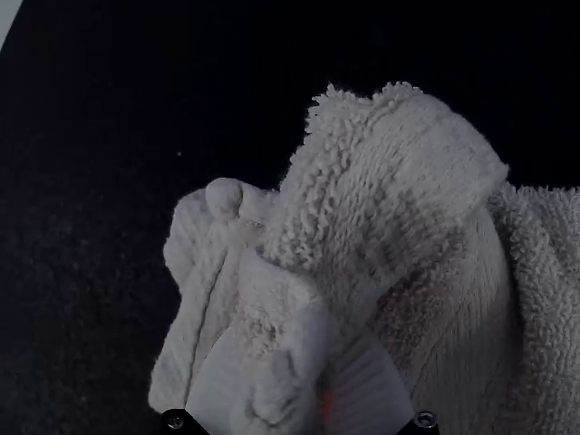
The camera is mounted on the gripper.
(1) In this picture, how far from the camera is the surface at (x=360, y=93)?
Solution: 17.0cm.
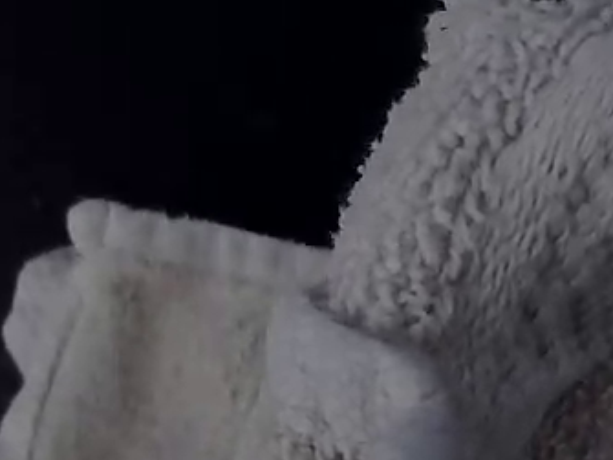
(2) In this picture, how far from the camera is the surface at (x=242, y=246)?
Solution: 21.1cm.
